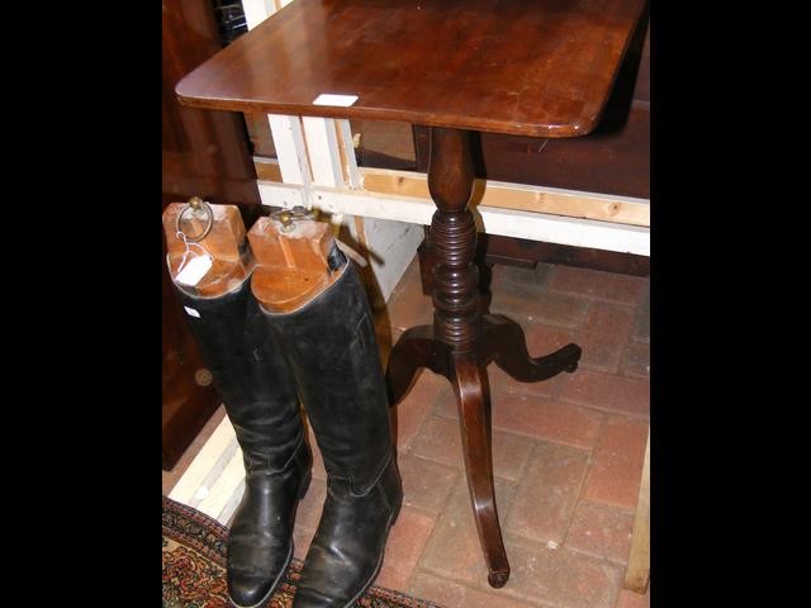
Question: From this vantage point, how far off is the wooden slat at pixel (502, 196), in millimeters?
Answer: 2244mm

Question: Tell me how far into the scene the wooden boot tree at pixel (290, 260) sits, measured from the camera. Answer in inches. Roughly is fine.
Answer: 66in

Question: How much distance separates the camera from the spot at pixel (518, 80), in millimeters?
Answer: 1494mm

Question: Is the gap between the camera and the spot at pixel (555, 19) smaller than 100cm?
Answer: no

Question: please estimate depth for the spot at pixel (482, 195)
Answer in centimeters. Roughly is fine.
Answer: 225cm

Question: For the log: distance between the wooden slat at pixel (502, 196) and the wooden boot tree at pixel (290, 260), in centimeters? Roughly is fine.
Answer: 69cm

